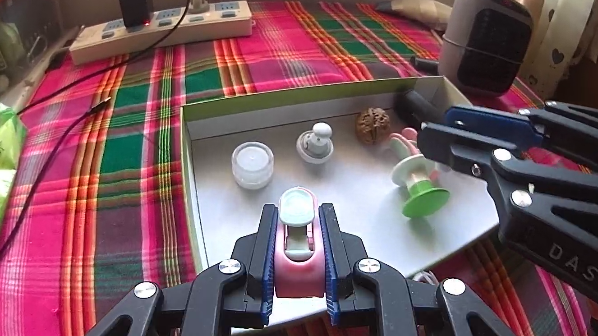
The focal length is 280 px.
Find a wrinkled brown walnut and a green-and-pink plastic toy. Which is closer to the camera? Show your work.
Wrinkled brown walnut: at (372, 126), depth ≈ 20.0 cm
Green-and-pink plastic toy: at (418, 187), depth ≈ 16.2 cm
Compare the depths: 16.2 < 20.0
Answer: green-and-pink plastic toy
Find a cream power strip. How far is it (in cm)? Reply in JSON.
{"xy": [161, 28], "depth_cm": 29.0}
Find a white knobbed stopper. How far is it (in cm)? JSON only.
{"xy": [316, 144], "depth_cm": 18.4}
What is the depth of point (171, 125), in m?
0.212
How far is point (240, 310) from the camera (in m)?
0.065
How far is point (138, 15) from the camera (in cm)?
28.4
